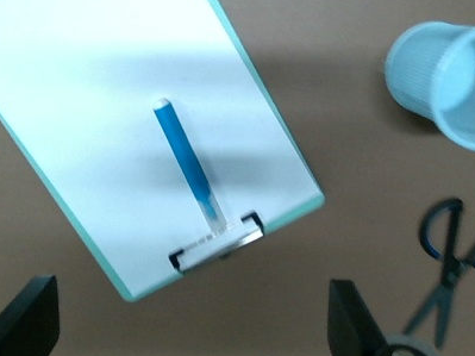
> What's the lateral misalignment of the marker relative to the jaws? (Unit: centimeters)
left 2.4 centimetres
> how far do I still have to push forward to be even with the marker
(Unit: centimeters)
24.9 centimetres
